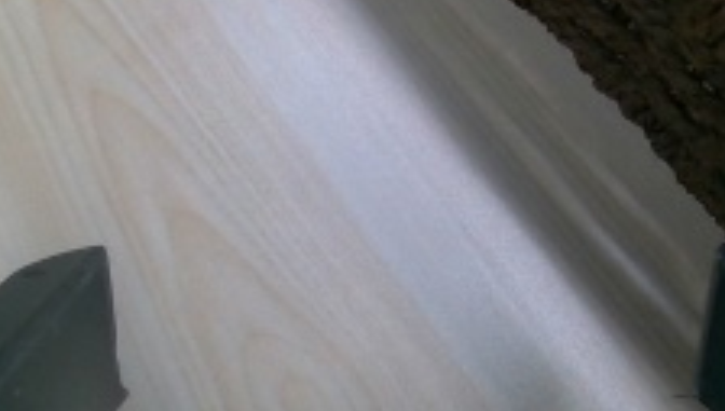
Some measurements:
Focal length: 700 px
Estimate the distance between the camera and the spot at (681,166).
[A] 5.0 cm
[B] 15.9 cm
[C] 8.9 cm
B
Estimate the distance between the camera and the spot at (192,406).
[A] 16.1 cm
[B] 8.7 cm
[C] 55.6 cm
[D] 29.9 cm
A
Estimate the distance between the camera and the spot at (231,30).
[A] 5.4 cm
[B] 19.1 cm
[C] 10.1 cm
B
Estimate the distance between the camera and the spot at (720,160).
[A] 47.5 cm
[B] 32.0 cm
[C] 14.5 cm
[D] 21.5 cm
C
